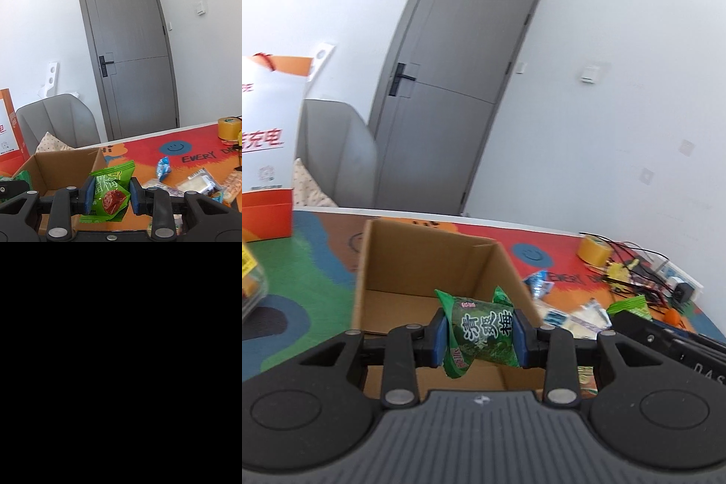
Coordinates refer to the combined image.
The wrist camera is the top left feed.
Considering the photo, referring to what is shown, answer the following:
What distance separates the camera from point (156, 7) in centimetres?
176.2

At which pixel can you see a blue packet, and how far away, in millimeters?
(163, 167), 366 millimeters

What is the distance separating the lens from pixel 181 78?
1.804 meters

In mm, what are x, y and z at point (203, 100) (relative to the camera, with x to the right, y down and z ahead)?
(692, -184, 1399)

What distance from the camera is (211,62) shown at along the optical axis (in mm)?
1149

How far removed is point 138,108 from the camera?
207.1cm

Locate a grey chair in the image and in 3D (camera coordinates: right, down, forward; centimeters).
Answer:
(58, 120), at (-36.6, -0.8, 101.8)

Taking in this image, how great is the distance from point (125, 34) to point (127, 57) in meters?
0.269

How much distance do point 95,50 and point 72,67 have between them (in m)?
0.313

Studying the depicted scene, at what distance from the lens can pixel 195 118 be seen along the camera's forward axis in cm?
163.9

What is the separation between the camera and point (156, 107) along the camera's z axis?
2083 mm

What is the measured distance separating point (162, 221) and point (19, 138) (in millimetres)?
563

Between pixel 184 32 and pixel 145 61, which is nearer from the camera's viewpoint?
pixel 184 32

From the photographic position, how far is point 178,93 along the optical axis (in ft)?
6.438

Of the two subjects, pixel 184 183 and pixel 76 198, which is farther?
pixel 184 183

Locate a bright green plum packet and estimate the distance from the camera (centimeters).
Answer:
(112, 190), 11.7 centimeters

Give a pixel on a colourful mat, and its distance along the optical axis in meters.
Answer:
[203, 151], 0.448 meters

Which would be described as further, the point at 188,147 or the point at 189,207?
the point at 188,147

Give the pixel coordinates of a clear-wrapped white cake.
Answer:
(202,182)

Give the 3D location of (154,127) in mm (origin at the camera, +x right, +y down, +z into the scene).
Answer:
(399, 78, 2153)

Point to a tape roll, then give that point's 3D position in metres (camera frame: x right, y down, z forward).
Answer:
(228, 128), at (0.317, 0.016, 0.465)

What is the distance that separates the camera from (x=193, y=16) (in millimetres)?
1175

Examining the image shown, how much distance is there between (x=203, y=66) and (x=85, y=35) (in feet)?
4.080
